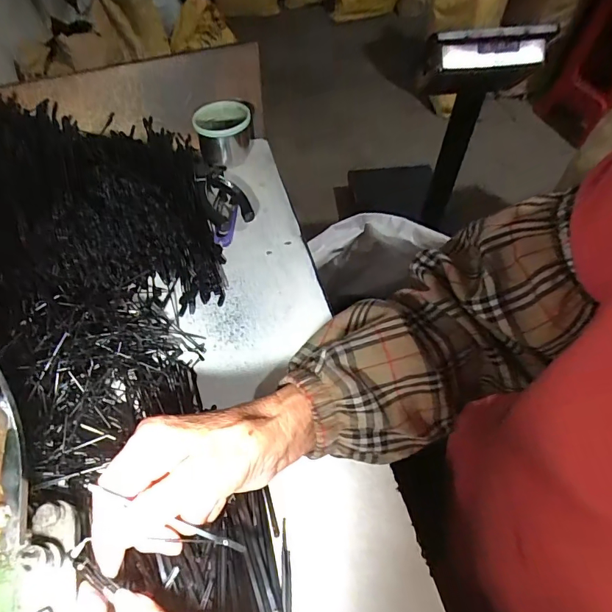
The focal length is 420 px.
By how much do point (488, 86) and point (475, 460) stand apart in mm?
959

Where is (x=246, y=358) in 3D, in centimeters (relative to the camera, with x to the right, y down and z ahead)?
(-5.4, 4.7, 36.6)

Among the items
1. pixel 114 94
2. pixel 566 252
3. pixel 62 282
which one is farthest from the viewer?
pixel 114 94

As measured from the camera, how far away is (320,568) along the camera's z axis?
266 mm

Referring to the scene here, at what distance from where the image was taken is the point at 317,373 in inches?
10.86

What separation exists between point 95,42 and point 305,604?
1.702 meters

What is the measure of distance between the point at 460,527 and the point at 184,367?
0.941 feet

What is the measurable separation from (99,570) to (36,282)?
0.234 metres

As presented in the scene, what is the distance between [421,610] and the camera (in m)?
0.254

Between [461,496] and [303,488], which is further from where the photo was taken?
[461,496]

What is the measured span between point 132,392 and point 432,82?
938mm

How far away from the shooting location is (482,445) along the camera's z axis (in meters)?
0.350

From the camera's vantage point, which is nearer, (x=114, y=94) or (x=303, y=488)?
(x=303, y=488)

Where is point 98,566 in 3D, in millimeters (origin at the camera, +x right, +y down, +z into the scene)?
(-115, 144, 210)

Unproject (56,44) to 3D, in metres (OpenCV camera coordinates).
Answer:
(-0.708, -0.735, 1.184)

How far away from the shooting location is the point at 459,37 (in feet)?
3.002

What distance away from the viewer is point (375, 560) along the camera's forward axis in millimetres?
269

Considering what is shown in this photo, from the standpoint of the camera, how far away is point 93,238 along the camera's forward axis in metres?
0.362

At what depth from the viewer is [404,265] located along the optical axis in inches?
35.69

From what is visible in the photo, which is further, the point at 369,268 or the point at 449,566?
the point at 369,268

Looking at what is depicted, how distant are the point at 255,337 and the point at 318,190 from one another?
1513 mm

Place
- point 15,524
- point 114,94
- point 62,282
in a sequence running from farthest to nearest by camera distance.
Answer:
point 114,94 > point 62,282 > point 15,524

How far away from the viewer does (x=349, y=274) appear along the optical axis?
0.986 m
